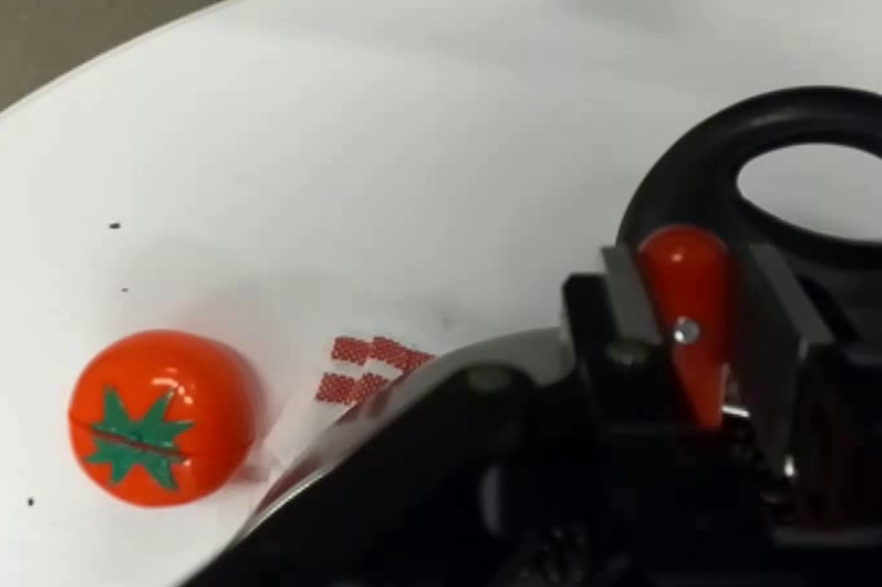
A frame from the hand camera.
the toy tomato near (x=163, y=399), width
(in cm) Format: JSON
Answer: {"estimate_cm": 5.7}
